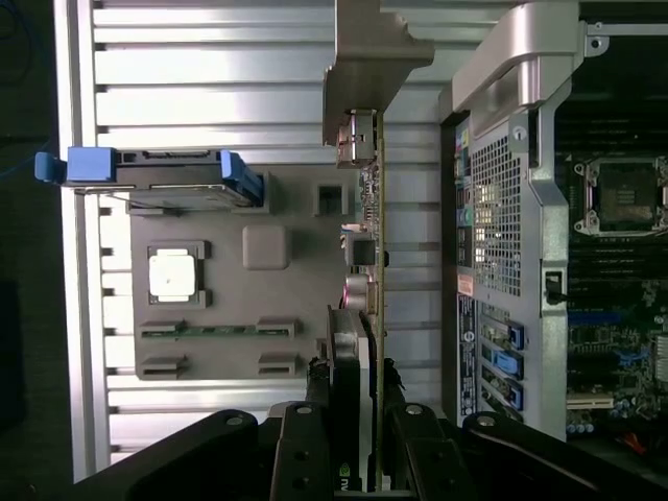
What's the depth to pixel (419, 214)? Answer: 410 millimeters
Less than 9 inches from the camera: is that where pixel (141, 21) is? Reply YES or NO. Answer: NO
